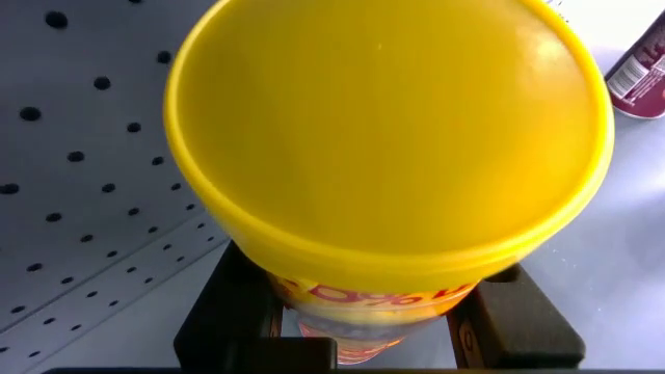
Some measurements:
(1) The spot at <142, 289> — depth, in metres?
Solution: 0.250m
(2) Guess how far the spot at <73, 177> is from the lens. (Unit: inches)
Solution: 6.6in
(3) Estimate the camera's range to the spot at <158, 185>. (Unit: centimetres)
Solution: 20.5cm
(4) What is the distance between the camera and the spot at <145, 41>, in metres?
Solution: 0.152m
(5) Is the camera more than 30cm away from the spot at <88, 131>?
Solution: No
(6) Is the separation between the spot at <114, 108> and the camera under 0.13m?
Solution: No
